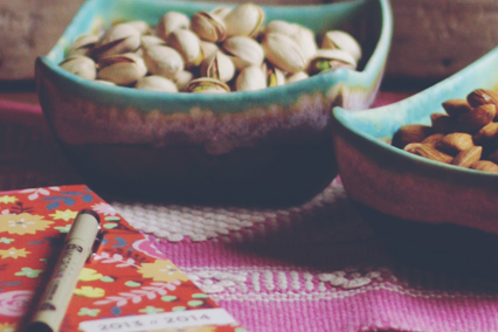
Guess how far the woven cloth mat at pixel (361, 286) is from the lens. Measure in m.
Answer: 1.032 m
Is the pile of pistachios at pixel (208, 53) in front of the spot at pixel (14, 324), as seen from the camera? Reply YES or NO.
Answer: NO
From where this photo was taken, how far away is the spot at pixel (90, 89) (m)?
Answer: 1.083 m
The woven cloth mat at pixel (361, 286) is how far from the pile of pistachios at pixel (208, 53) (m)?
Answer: 0.139 m
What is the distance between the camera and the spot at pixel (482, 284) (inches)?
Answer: 40.6 in
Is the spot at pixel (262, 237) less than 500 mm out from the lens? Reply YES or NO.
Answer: NO
